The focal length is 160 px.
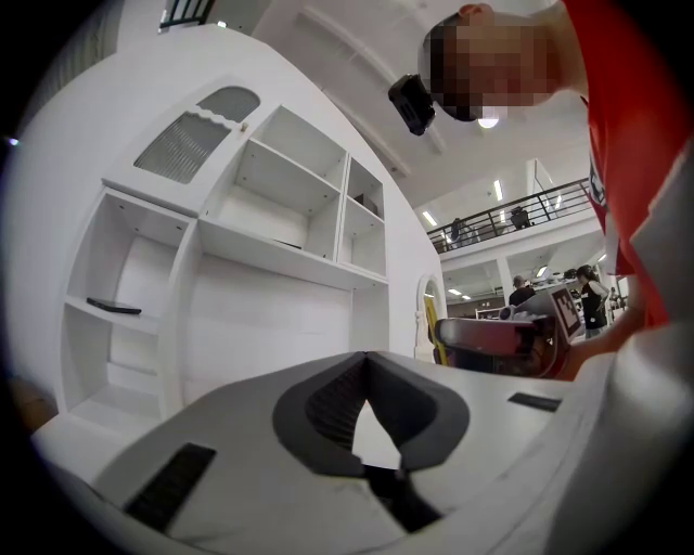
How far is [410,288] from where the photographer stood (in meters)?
1.317

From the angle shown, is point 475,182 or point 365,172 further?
point 475,182

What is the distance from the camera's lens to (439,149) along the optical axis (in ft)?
12.817

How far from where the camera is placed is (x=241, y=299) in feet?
1.661

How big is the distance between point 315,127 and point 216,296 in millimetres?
802

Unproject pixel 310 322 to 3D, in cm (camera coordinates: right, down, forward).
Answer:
(-17.1, 20.6, 66.6)

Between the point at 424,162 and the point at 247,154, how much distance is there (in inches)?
232.78

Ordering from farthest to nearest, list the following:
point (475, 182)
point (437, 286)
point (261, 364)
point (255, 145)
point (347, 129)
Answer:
point (475, 182)
point (437, 286)
point (347, 129)
point (261, 364)
point (255, 145)

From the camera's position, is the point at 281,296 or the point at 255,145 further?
the point at 281,296

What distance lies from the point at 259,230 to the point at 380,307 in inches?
23.32

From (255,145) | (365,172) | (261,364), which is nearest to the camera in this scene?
(255,145)

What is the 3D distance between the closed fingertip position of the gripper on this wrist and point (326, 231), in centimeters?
54.7

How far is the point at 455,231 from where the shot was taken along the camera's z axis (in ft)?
12.895

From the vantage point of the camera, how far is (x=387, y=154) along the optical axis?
4.336 m

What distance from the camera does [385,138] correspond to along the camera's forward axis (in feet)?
13.207

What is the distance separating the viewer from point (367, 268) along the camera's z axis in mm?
781

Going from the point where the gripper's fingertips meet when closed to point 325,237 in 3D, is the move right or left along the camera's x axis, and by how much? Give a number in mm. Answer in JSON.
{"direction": "left", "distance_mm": 101}

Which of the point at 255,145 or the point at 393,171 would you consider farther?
the point at 393,171

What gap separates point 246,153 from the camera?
0.415 m

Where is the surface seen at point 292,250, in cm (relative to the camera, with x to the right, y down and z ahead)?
(-16.1, -6.4, 43.1)

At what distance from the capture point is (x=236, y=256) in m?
0.474

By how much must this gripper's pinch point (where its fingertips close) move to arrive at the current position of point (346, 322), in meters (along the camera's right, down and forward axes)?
(-0.030, 0.187, 0.680)

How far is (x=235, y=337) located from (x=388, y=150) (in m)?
5.808

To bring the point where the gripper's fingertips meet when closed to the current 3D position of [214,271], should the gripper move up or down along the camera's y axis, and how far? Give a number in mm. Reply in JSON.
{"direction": "up", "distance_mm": 62}

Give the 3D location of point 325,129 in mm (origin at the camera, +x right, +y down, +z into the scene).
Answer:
(-189, -1095, 989)

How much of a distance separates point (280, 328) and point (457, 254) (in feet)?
12.900

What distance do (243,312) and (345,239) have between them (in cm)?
61.7
